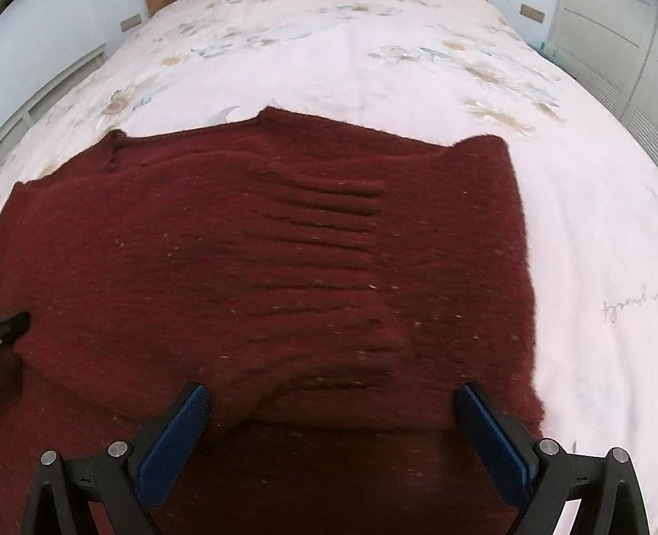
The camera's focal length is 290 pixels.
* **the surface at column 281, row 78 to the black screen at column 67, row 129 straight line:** Not visible.
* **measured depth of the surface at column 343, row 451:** 3.7 inches.
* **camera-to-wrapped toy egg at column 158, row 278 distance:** Not visible.
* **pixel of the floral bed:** column 437, row 68
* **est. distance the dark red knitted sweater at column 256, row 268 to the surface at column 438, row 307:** 3.2 inches.
